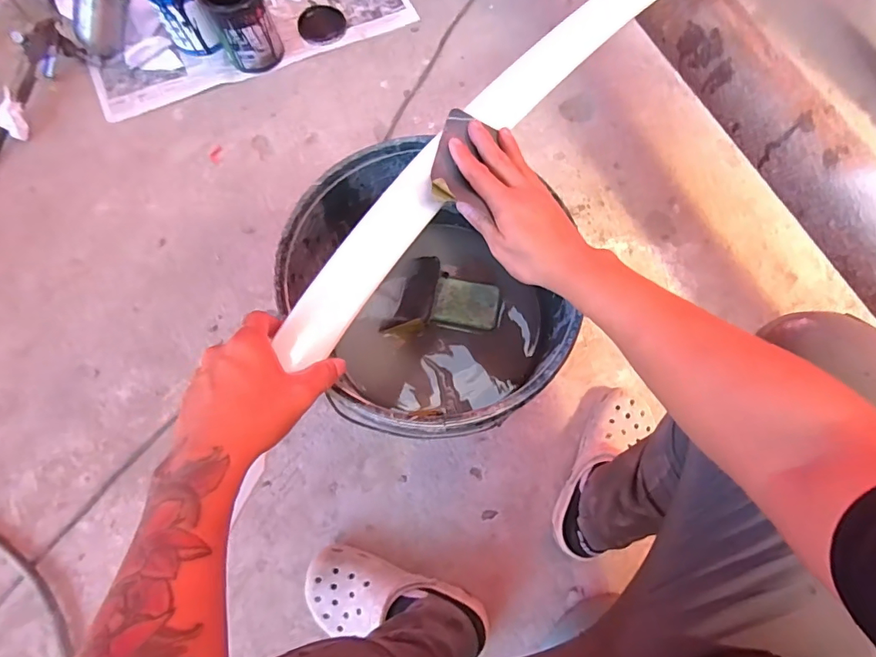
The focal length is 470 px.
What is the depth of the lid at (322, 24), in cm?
95.5
